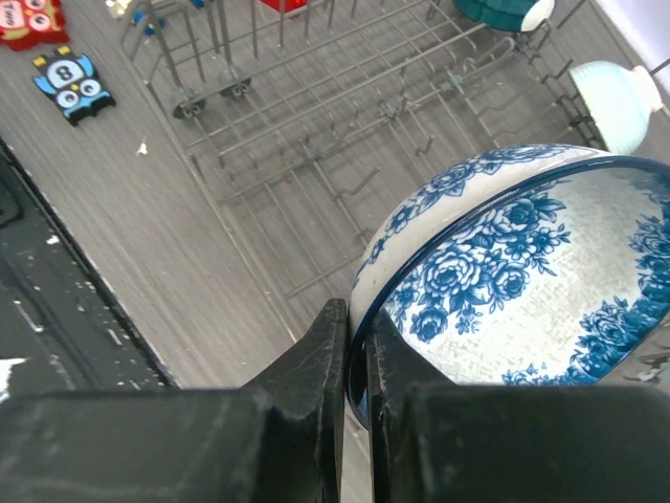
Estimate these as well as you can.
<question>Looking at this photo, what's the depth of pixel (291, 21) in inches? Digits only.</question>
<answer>20.6</answer>
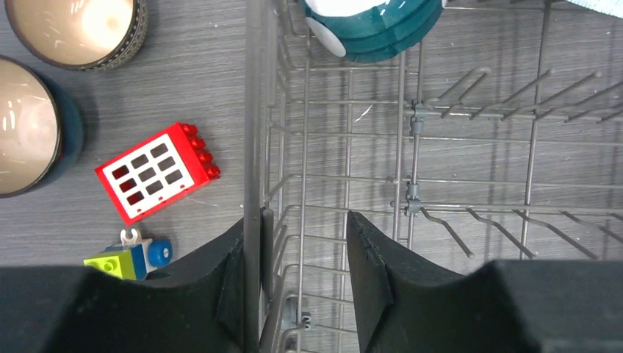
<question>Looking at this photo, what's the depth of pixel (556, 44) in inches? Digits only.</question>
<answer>12.4</answer>
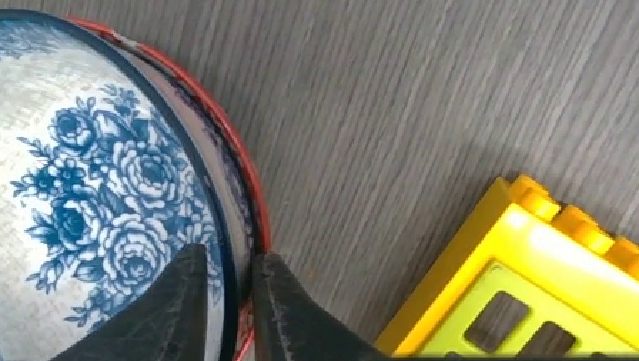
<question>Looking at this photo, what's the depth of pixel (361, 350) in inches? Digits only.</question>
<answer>3.5</answer>
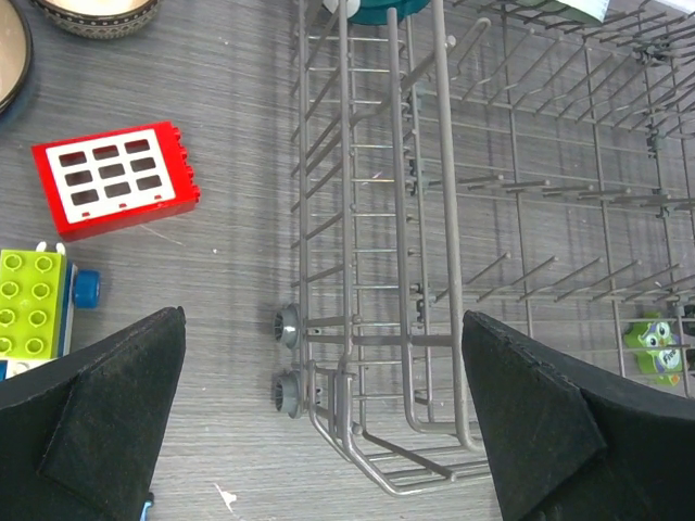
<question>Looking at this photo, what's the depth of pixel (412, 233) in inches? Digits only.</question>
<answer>17.5</answer>
